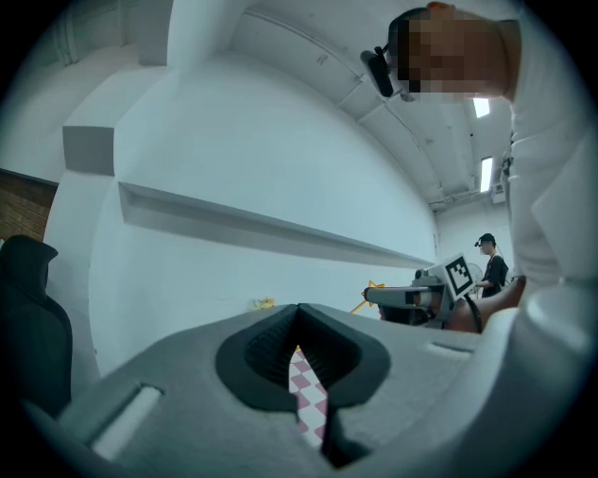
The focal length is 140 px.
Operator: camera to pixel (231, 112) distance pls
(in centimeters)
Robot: 64.2 centimeters.
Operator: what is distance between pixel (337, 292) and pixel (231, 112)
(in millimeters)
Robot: 1425 millimeters.
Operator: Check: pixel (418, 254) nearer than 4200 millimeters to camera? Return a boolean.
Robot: True
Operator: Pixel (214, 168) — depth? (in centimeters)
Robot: 57.2 centimeters.
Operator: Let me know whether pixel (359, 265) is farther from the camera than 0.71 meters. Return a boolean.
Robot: True
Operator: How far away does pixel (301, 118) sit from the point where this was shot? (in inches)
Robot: 36.7 inches.
